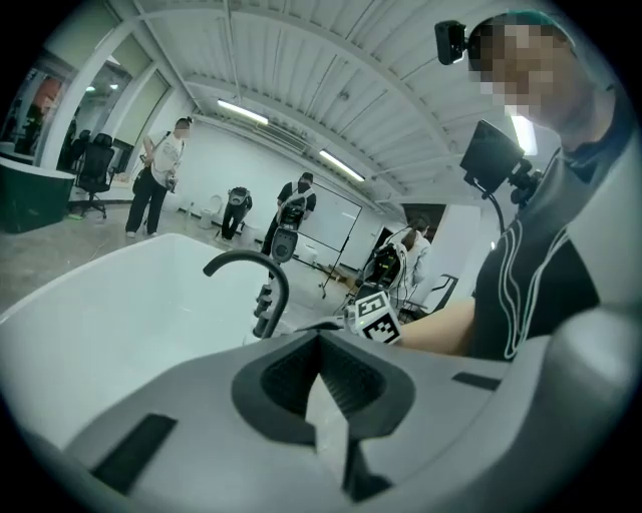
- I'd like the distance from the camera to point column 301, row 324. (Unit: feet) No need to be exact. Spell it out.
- five feet
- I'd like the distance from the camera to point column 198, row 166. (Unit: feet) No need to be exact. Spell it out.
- ten feet
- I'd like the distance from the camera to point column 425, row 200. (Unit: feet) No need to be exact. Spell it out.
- nine feet
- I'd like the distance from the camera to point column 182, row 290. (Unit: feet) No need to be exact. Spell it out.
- three feet
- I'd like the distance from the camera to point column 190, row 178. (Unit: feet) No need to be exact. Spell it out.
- ten feet
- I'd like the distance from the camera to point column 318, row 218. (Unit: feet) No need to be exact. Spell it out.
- eight feet
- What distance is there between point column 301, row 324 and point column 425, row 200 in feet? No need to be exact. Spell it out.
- eleven feet
